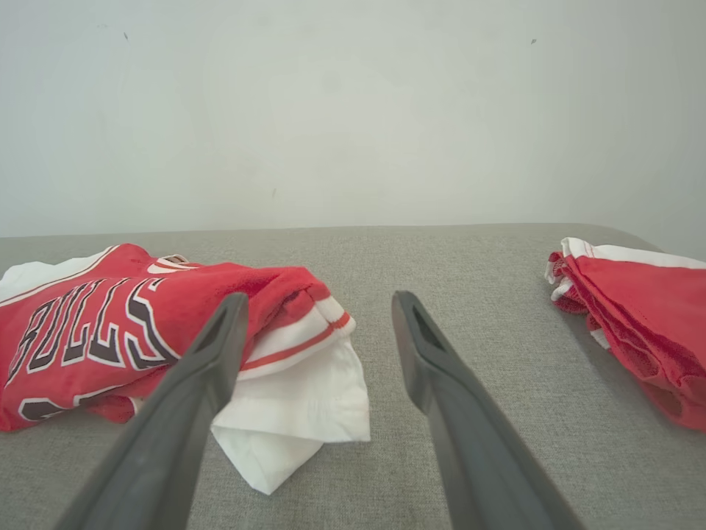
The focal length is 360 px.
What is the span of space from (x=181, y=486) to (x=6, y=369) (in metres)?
0.247

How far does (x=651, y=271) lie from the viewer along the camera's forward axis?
0.271 m

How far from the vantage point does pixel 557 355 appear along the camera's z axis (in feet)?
0.830

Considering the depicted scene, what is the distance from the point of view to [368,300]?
30.8cm

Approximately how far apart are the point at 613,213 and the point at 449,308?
48.5 centimetres

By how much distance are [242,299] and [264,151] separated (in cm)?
53.5

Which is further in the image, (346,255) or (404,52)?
(404,52)

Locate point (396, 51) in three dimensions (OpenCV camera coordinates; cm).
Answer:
(6.0, -29.8, 52.7)

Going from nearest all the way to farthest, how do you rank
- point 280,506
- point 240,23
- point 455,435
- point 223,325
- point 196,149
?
point 455,435 < point 223,325 < point 280,506 < point 240,23 < point 196,149

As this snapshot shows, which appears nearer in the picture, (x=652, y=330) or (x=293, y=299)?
(x=293, y=299)

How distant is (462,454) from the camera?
0.066 meters

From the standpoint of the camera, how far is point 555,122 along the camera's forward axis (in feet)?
1.834

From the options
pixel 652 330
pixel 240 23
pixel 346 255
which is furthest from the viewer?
pixel 240 23

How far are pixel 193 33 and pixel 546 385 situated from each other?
0.614 meters

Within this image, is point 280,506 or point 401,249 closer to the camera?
point 280,506

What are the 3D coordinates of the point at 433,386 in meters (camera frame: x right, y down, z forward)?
(0.018, 0.027, 0.080)

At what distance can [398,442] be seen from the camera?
19.8 centimetres

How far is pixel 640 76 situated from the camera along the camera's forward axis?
0.528 m

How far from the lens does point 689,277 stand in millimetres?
271

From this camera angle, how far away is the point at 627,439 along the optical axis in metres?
0.199

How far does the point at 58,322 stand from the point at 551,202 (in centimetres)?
66.3

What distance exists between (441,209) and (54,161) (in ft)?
2.232

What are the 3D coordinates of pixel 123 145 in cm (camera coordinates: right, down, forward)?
(-38.5, -20.1, 59.1)
